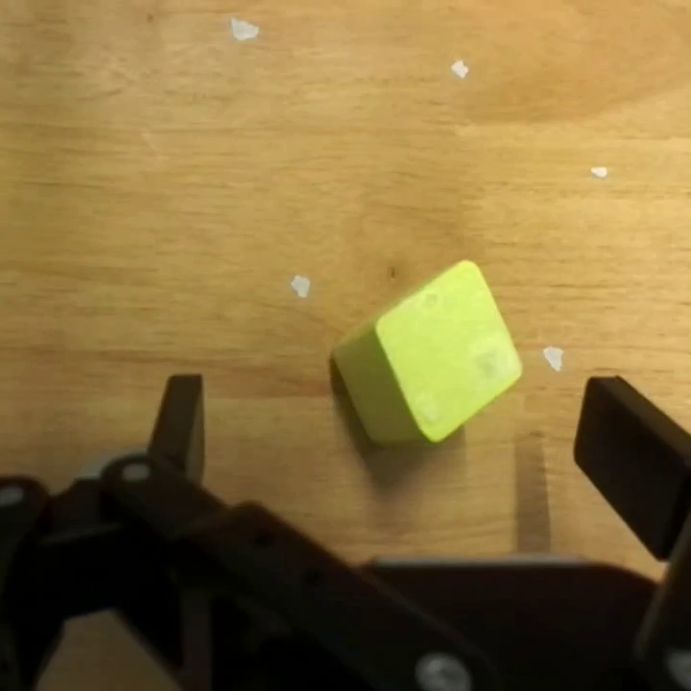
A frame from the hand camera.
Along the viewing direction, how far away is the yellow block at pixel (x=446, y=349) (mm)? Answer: Its depth is about 146 millimeters.
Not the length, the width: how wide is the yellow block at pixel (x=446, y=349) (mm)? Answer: Probably around 40 millimeters.
